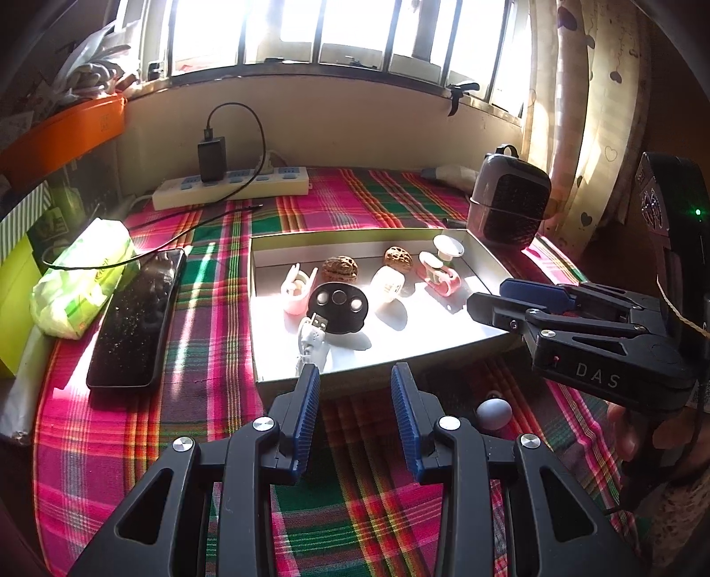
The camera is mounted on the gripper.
Can you tell how far point (272, 125) is from the camera?
Answer:
417 millimeters
Camera-to-point (472, 126) range?
Answer:
509 millimeters
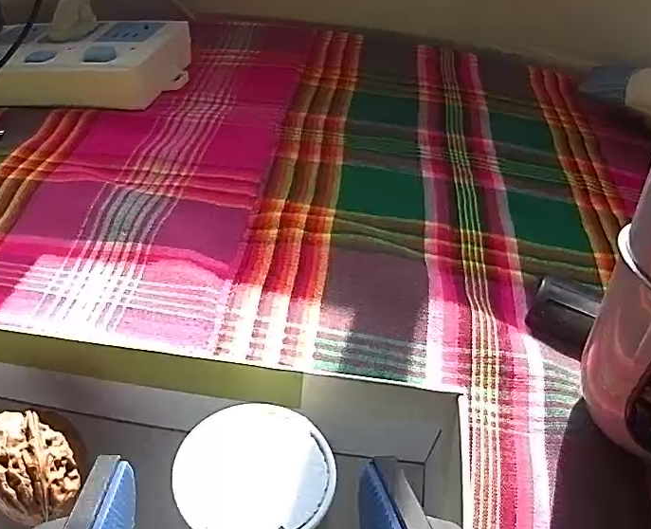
Can you tell how far point (13, 290) is from the camera?
Answer:
191 millimeters
Camera-to-point (225, 264) range?
Answer:
207 millimeters
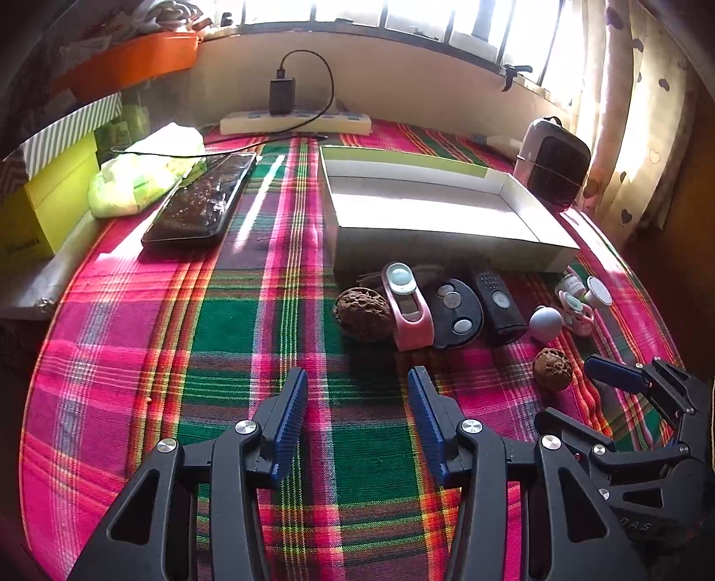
Can you tell how far point (134, 341) is from the camera?
Answer:
125 millimeters
Camera-to-point (586, 322) range?
Answer:
167 millimeters
